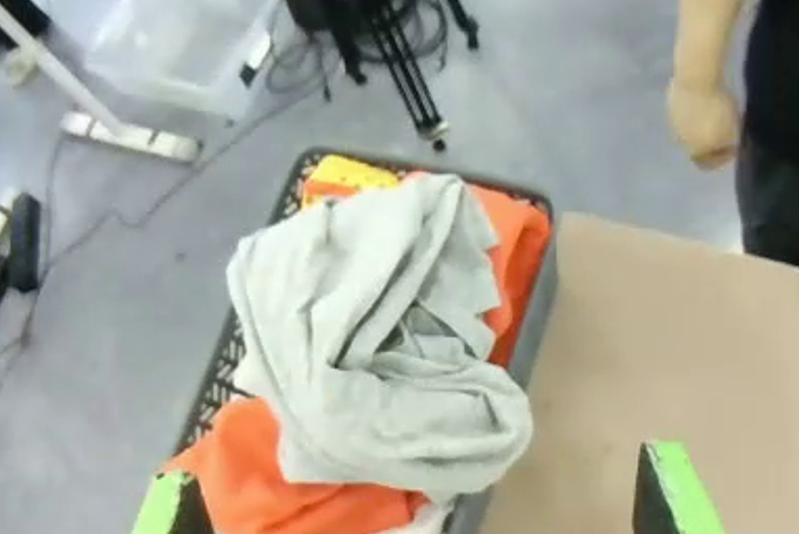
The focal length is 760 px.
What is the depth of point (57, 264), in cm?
186.7
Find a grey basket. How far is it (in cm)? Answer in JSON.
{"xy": [216, 386], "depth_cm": 54.9}
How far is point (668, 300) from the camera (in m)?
0.619
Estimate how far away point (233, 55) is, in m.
1.792
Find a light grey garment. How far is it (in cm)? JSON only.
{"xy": [364, 294], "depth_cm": 39.2}
